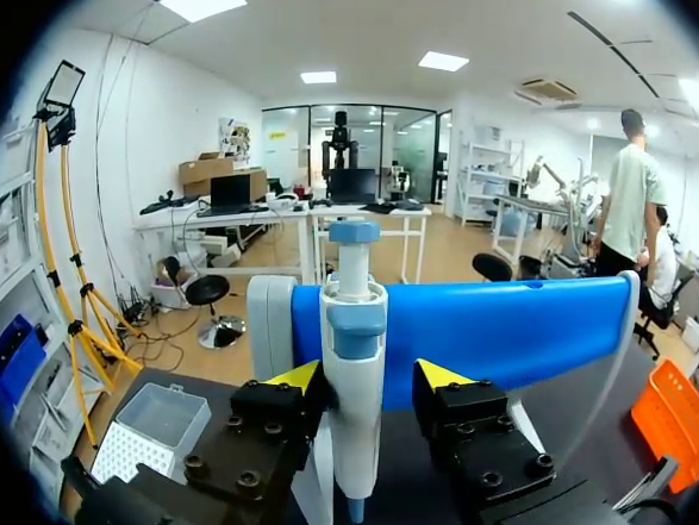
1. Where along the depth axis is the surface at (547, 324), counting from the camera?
about 4.5 in
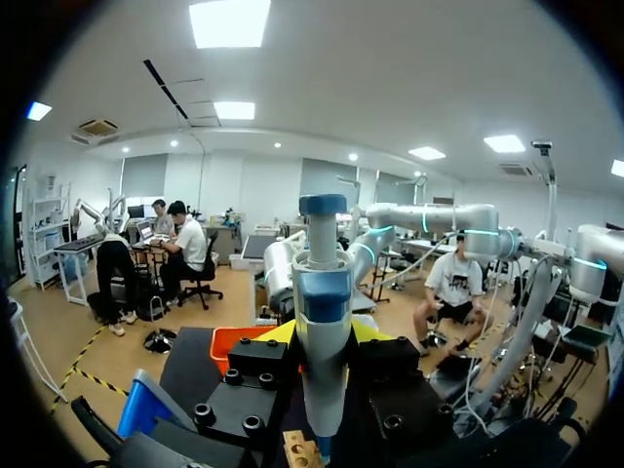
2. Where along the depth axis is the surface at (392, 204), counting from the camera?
about 29.6 in
